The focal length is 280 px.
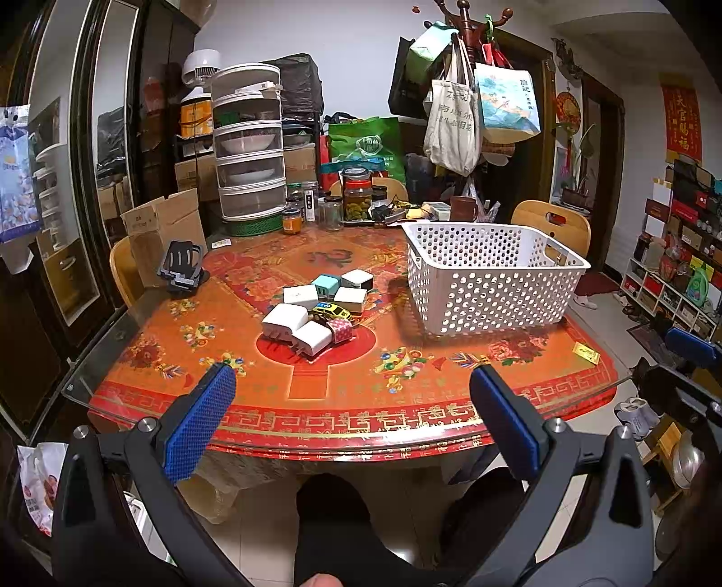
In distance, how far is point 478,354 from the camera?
0.367 m

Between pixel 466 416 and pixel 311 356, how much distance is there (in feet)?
0.736

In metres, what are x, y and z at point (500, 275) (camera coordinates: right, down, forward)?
(0.201, -0.012, 0.340)

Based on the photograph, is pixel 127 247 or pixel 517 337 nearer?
pixel 517 337

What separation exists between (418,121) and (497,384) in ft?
5.758

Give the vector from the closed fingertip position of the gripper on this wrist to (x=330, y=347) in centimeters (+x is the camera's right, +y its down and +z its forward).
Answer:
(-3.2, 5.8, 26.8)

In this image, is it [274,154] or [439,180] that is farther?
[439,180]

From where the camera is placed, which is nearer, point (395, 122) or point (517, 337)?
point (517, 337)

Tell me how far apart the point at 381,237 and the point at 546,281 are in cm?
52.9

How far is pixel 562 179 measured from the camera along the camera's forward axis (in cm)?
179.3

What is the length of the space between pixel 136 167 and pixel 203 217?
1.524 ft

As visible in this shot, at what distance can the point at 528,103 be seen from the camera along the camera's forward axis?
76.3cm

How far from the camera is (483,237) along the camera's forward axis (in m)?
0.528

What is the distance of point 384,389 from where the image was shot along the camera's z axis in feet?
1.074

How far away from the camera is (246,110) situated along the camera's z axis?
73.6 cm

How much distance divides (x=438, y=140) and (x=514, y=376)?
3.319ft

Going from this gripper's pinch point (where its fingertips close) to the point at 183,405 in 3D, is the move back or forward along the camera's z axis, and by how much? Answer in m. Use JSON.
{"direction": "back", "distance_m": 0.055}

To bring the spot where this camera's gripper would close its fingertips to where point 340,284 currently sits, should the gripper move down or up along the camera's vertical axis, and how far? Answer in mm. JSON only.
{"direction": "up", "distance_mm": 33}

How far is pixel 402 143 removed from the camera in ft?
4.542

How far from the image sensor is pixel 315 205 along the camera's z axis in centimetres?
93.3

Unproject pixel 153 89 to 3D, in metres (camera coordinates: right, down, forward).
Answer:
(-0.963, -0.939, 0.820)

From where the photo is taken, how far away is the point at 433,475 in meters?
0.846

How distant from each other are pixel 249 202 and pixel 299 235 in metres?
0.210

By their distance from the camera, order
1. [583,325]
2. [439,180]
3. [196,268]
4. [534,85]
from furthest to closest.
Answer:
[534,85] → [439,180] → [196,268] → [583,325]

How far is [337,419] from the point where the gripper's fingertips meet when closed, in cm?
19.8

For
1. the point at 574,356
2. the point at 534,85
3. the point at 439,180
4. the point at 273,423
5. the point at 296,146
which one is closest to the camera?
the point at 273,423

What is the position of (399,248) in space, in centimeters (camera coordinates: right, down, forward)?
(12.5, -9.6, 73.8)
